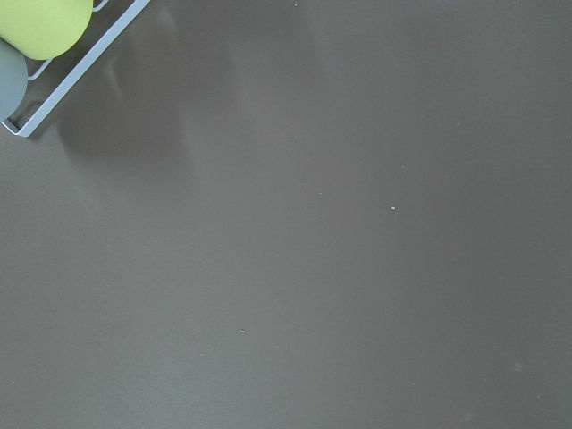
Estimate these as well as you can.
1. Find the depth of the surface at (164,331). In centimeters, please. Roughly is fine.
39 centimeters
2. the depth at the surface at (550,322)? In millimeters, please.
376 millimeters
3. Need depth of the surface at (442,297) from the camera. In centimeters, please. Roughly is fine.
38 centimeters
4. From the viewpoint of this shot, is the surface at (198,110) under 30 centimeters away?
no
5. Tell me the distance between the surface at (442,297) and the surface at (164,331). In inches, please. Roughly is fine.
10 inches
